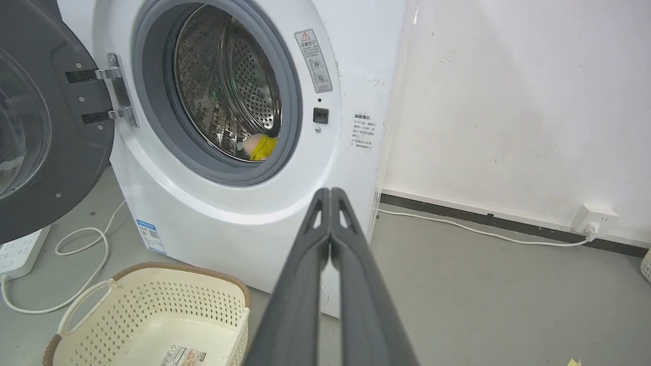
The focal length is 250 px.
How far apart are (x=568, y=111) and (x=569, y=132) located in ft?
0.204

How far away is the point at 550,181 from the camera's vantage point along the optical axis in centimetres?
76.5

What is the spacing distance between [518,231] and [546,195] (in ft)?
0.493

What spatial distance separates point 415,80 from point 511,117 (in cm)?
30.0

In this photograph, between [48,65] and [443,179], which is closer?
[48,65]

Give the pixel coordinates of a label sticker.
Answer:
[183,356]

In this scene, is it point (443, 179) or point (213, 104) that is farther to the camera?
point (443, 179)

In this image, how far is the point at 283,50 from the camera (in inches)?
13.68

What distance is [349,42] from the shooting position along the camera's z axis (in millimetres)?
297

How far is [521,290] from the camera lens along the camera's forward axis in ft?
2.213

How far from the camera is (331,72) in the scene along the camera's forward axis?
0.335 m

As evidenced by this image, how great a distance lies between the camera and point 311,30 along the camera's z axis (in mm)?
319

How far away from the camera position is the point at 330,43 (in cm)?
30.5

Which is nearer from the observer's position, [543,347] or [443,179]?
[543,347]

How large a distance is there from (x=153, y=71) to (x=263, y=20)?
0.898 ft

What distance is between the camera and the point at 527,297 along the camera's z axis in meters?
0.654

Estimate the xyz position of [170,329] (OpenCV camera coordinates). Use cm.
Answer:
(-34.5, 33.6, 55.1)

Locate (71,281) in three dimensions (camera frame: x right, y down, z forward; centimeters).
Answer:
(-67.7, 27.3, 63.9)
